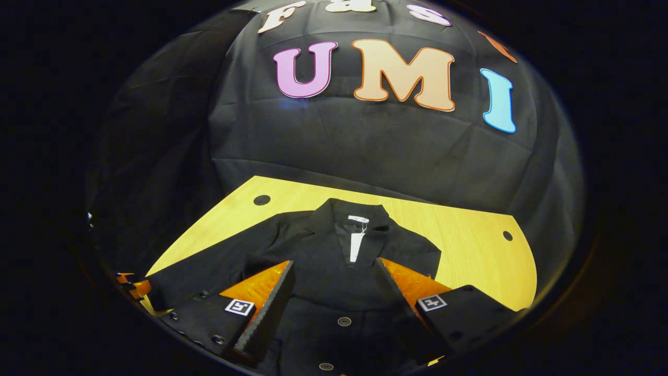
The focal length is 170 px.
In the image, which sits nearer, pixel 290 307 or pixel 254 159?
pixel 290 307

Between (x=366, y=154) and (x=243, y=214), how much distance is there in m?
0.490

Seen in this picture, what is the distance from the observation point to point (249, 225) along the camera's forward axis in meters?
0.404

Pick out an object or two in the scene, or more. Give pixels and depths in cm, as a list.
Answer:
- yellow wooden table [469, 245]: 33.6 cm
- buttons [343, 321]: 20.9 cm
- black button-up shirt [334, 261]: 31.9 cm

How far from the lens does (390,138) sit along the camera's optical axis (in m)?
0.551

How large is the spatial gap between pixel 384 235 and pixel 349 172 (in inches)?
15.79

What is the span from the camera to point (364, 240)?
0.368 metres

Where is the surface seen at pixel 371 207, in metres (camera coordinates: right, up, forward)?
(0.113, -0.007, 0.465)

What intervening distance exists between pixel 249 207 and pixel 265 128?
18.32 inches

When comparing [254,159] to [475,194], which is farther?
[254,159]

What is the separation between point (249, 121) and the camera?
68.9cm

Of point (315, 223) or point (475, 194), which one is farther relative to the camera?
point (475, 194)

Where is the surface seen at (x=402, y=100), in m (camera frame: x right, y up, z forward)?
(0.243, 0.402, 0.450)

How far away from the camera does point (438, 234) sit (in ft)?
1.280

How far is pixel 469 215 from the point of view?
445 millimetres

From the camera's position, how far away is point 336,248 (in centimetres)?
35.1

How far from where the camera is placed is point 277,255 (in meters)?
0.326

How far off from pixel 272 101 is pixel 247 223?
0.594 meters
